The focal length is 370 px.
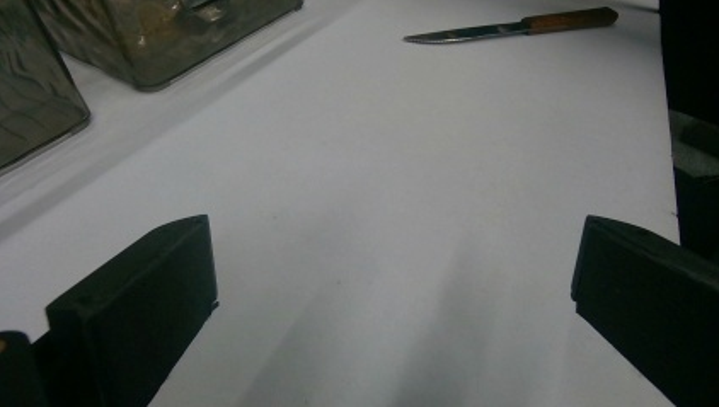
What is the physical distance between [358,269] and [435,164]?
0.074 meters

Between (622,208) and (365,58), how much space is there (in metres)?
0.174

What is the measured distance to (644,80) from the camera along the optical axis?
271 mm

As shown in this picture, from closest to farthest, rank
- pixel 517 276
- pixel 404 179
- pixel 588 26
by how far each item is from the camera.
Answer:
pixel 517 276 → pixel 404 179 → pixel 588 26

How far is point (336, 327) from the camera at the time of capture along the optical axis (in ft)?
0.421

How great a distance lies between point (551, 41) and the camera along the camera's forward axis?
29.6cm

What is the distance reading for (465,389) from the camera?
0.393 ft

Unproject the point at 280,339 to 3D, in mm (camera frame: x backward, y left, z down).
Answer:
(-124, 27, 46)

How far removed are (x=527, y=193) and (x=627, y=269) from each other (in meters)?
0.120

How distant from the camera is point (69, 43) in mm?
200

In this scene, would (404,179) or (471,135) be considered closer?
(404,179)

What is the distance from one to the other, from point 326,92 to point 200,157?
0.083 meters

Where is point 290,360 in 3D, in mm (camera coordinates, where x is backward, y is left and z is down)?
(-120, 22, 51)

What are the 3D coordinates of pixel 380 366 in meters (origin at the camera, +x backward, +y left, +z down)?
(-0.122, -0.007, 0.054)

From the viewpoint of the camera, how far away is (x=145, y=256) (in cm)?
6.8

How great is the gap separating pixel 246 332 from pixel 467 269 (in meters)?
0.087

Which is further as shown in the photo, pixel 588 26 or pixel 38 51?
pixel 588 26

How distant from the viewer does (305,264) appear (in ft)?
0.469

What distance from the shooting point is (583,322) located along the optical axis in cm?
13.9

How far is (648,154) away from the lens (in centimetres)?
21.3

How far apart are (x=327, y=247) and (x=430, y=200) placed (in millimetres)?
54

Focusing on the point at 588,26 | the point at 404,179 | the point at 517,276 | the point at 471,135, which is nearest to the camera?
the point at 517,276

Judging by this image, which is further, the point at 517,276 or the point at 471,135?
the point at 471,135
